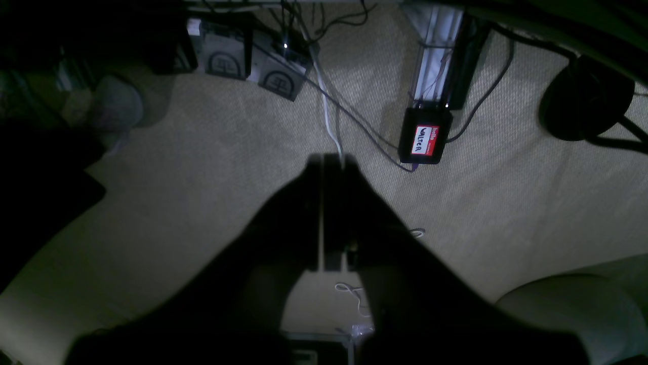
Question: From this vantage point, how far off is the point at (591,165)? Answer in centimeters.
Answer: Maybe 24.4 cm.

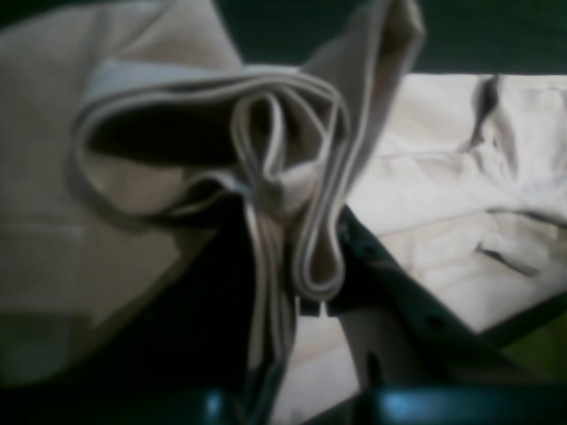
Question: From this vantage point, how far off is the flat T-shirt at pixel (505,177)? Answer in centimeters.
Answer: Maybe 21.7 cm.

